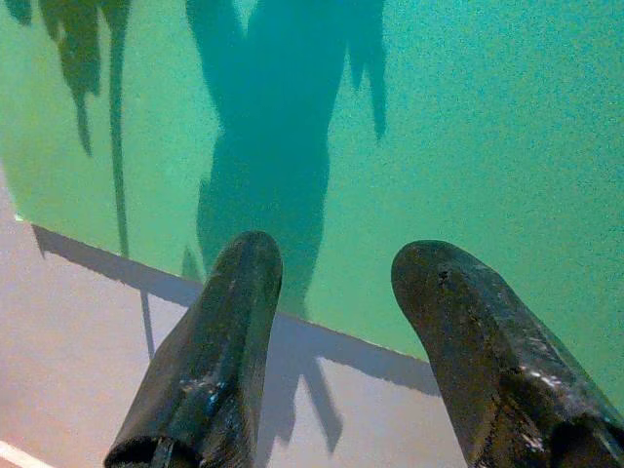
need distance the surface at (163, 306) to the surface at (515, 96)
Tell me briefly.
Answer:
28.7 cm
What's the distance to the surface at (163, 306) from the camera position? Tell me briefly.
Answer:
Maybe 32.3 cm.
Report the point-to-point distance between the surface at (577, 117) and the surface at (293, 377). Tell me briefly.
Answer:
Roughly 25.2 cm.
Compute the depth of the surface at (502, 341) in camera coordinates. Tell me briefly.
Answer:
Somewhere near 6.2 cm.
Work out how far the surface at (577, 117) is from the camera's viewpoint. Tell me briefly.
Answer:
Roughly 15.8 cm.
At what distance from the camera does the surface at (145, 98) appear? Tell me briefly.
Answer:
It's about 21.9 cm away.
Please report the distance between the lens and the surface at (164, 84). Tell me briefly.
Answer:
It's about 21.1 cm away.
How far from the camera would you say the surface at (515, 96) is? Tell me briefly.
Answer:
It's 16.2 cm away.
